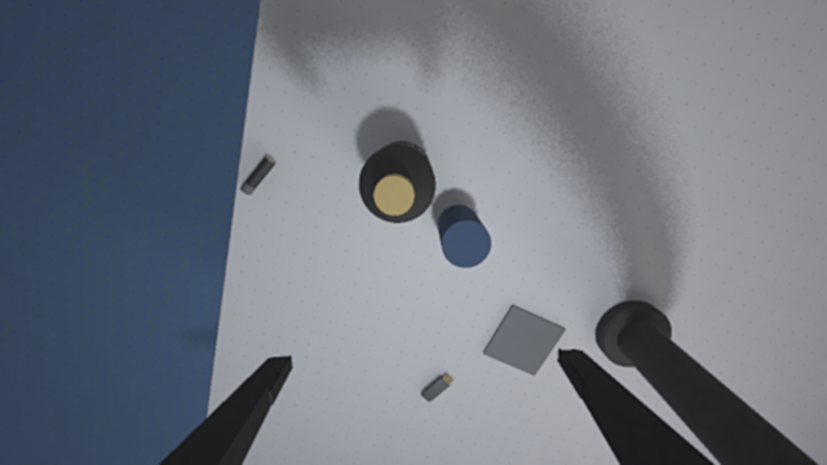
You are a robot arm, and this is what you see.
How far forward, along the gripper's axis, is the plug from the tips of the jaws? (in inches) Round it. Digits only.
13

tool tip to the cylinder, distance please
(in inches) Round it. Digits only.
10

Would you say the plug is left or right of the gripper?
right

Would you say the tile is left or right of the gripper?
right

the bottle or the battery closer to fingers
bottle

